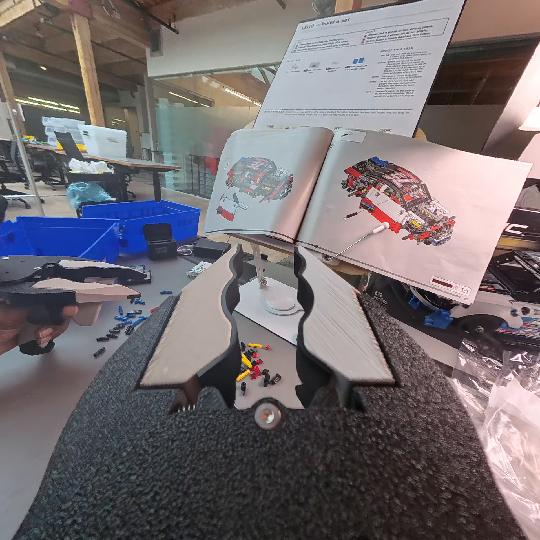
**Question:** Distance to the point at (75, 10) exceeds distance to the white stand at (274, 309) by how much?
1) 69.7 inches
2) 129.5 inches
3) 240.6 inches
4) 37.5 inches
**Answer:** 2)

**Question:** What is the Euclidean distance between the open instruction book at (350, 198) and the point at (75, 10)?
1) 437.9 inches
2) 250.6 inches
**Answer:** 2)

**Question:** How far back from the lens is the open instruction book at (350, 198)?
1) 8.8 inches
2) 5.9 inches
3) 13.1 inches
4) 4.0 inches
**Answer:** 3)

**Question:** Compared with the point at (485, 374), is the point at (64, 35) farther from the camera?
1) Yes
2) No
**Answer:** 1)

**Question:** The point at (441, 2) or the point at (200, 343), which one's closer?
1) the point at (441, 2)
2) the point at (200, 343)
**Answer:** 2)

**Question:** Along the viewing direction, how far away is the point at (499, 27)?
1) 166.0 inches
2) 507.9 inches
3) 290.3 inches
4) 94.9 inches
**Answer:** 4)

**Question:** What's the camera depth reading for the point at (293, 42)?
1) 9.0 inches
2) 18.0 inches
**Answer:** 2)

